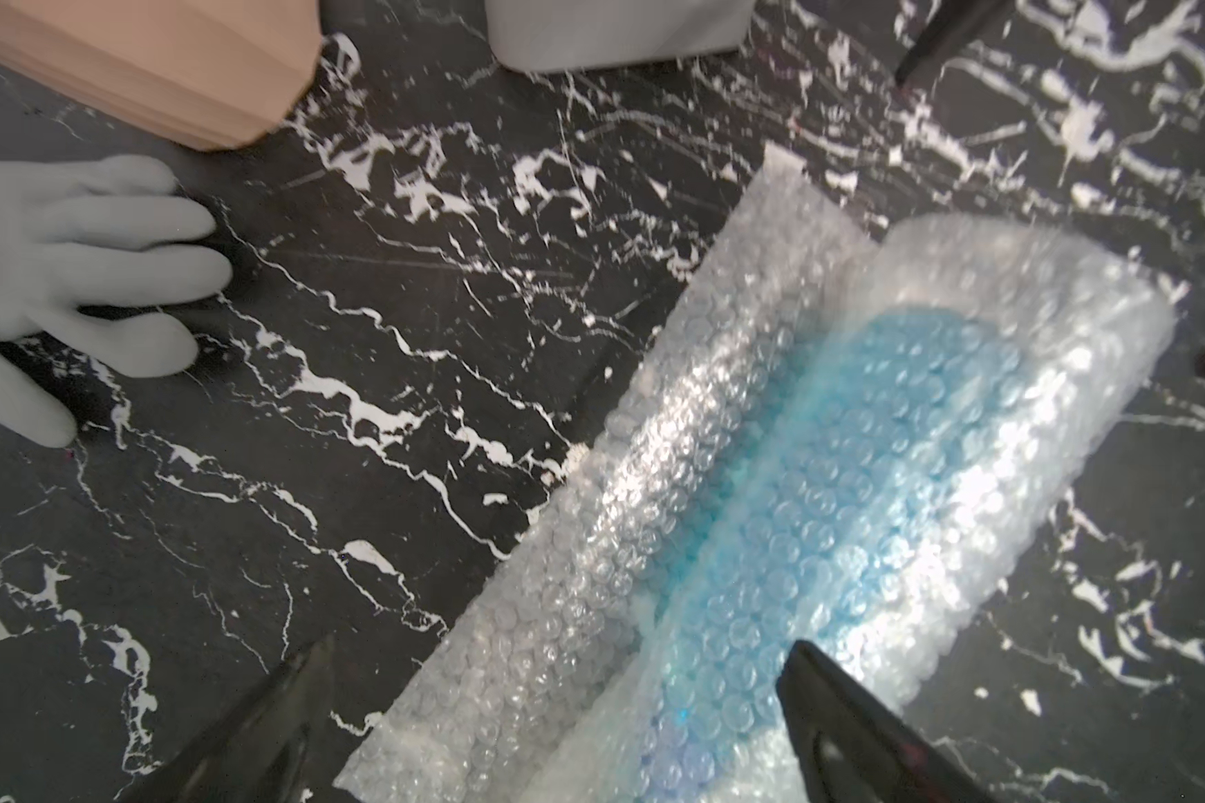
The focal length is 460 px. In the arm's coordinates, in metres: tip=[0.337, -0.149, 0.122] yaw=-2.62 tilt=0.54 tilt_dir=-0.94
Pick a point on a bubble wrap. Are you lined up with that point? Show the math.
Bubble wrap: pixel (867, 407)
Spot straight below the gripper: (575, 544)
Gap right in the image ≈ 0.104 m
Gap up in the image ≈ 0.053 m
Image right, in the arm's axes = (cos(yaw), sin(yaw)) = (cos(-2.62), sin(-2.62)) = (-0.867, -0.498)
Image up, in the arm's axes = (-sin(yaw), cos(yaw)) = (0.498, -0.867)
Move = gap right · image right + gap up · image up = 0.104 · (-0.867, -0.498) + 0.053 · (0.498, -0.867) = (-0.064, -0.098) m
Target = tip + move = (0.337, -0.149) + (-0.064, -0.098) = (0.273, -0.247) m
Length of the move = √((-0.064)² + (-0.098)²) = 0.117 m
Lined up (within 0.02 m)? 0.117 ≥ 0.02, so no
